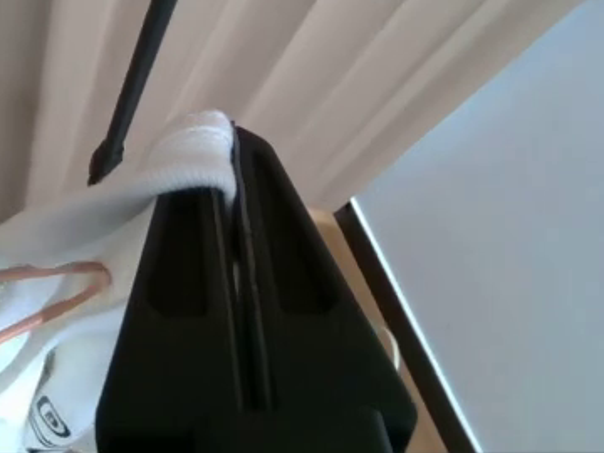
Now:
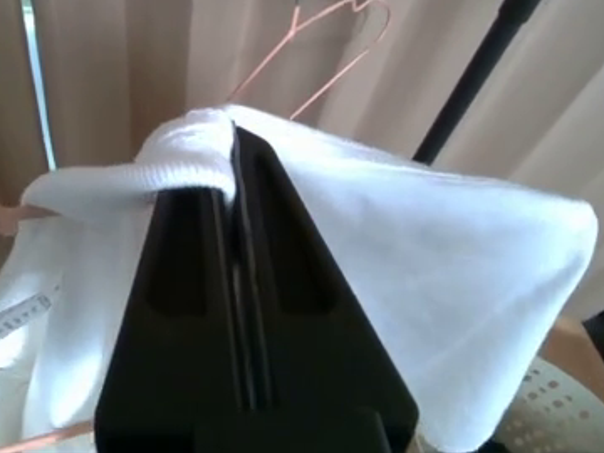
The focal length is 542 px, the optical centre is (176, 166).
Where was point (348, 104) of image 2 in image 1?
[81, 7]
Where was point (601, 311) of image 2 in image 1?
[346, 202]
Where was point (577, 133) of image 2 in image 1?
[317, 40]
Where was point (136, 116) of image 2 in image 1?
out of view
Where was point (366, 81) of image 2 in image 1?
out of view
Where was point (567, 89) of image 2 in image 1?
out of view
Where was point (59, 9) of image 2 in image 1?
out of view
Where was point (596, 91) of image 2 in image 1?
out of view
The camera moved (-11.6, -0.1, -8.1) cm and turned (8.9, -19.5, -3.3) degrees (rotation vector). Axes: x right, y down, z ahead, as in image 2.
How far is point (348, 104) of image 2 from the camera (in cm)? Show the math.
In image 1: (81, 7)
Lens distortion: small
With the camera's turn undone = (81, 7) rotated by (-8.9, 19.5, 3.3) degrees = (274, 96)
Shift in x = 274 - 348 = -74 px
Pixels from centre = 274 - 176 = 98 px
Depth = (focal length · move right - pixels from centre · move ahead) / shift = (542 · (-11.6) - 98 · (-8.1)) / (-74) = (-6287.2 - (-793.8)) / (-74) = -5493.4 / (-74) = 74.2 cm
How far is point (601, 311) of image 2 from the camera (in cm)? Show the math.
In image 1: (346, 202)
Lens distortion: too large to triangulate
Estimated depth ≈ 127.4 cm
